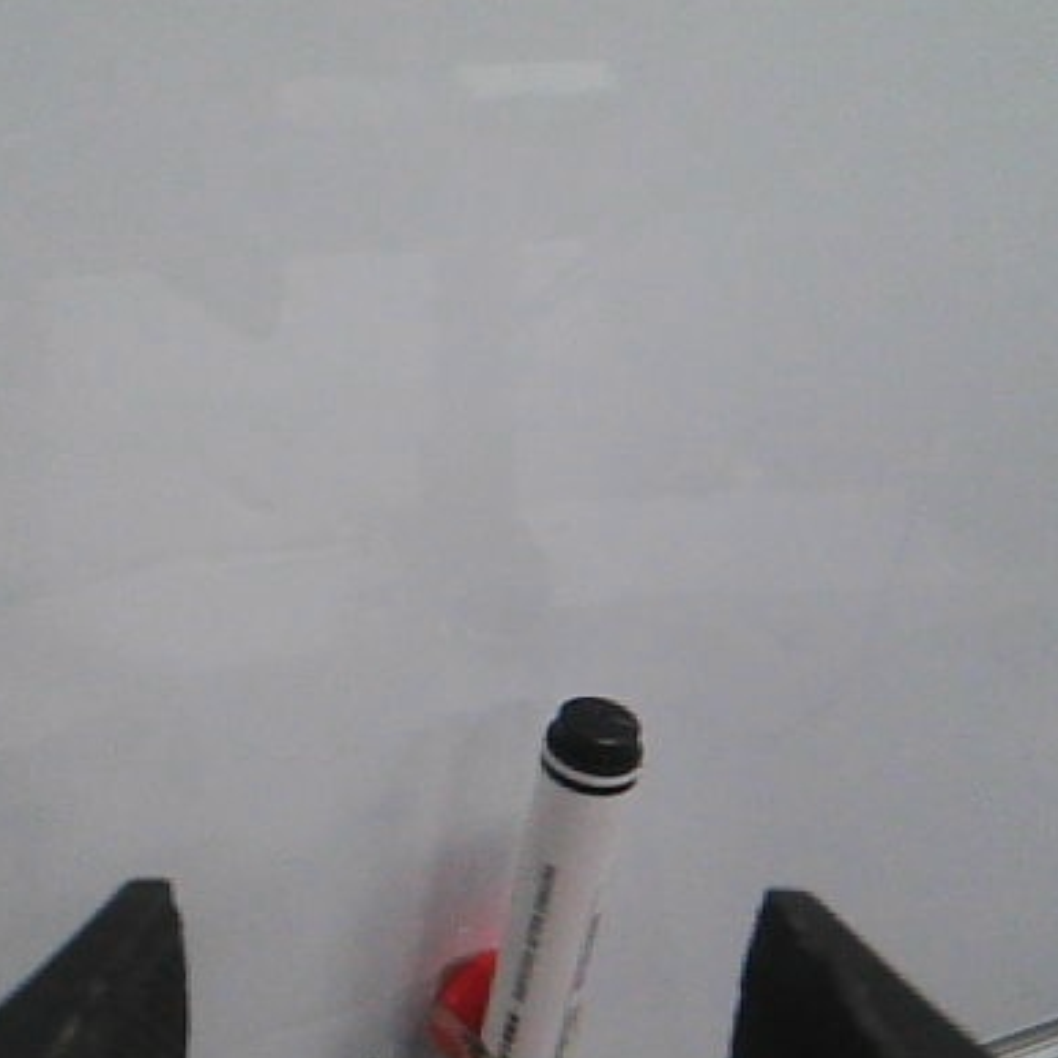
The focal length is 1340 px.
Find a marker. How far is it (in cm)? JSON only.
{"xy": [591, 753], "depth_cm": 19.9}
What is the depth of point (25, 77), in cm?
14.8
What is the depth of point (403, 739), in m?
0.216
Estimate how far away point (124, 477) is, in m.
0.175
